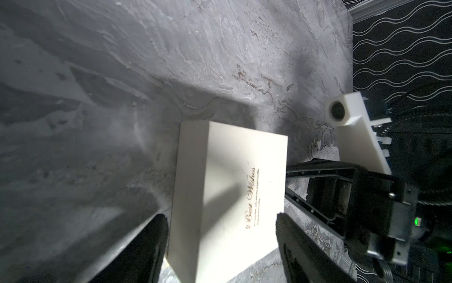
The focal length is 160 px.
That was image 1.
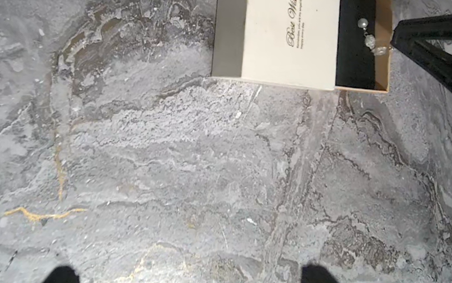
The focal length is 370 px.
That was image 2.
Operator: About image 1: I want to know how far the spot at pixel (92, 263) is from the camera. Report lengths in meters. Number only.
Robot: 0.083
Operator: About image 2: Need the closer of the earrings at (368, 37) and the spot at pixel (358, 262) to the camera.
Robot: earrings at (368, 37)
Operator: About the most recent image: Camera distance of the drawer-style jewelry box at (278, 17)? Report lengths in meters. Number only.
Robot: 0.255
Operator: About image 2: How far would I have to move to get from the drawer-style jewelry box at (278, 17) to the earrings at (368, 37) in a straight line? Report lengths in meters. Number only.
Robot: 0.121
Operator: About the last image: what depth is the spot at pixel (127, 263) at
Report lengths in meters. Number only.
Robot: 0.252
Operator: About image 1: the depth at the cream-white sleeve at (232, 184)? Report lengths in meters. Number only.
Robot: 0.103
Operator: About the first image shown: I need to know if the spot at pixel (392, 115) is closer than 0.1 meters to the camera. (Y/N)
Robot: N.
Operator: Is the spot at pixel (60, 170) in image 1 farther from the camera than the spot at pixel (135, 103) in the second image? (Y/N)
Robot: N.
